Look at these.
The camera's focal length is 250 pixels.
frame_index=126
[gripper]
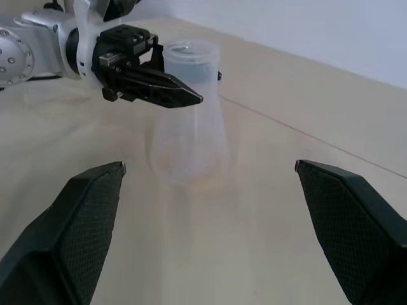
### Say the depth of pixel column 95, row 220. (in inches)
2.9 inches

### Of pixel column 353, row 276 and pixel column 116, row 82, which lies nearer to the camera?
pixel column 353, row 276

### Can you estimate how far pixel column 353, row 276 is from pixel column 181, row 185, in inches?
8.0 inches

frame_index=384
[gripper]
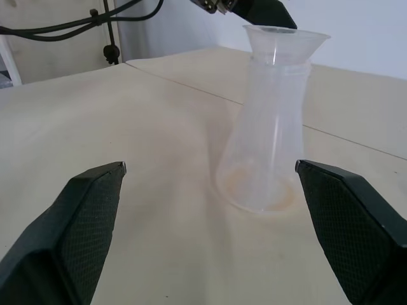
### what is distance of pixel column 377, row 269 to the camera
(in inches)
2.3 inches

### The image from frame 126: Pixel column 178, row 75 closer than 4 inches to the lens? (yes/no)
no

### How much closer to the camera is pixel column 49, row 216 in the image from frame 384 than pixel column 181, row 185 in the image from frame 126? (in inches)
7.9 inches

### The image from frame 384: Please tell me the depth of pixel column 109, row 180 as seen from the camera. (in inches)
3.3 inches

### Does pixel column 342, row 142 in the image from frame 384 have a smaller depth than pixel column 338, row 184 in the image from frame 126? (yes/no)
no

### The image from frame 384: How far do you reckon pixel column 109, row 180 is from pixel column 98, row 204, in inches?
0.5 inches

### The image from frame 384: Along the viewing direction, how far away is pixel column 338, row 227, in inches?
2.9 inches

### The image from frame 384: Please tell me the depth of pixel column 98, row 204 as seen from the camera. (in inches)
2.9 inches

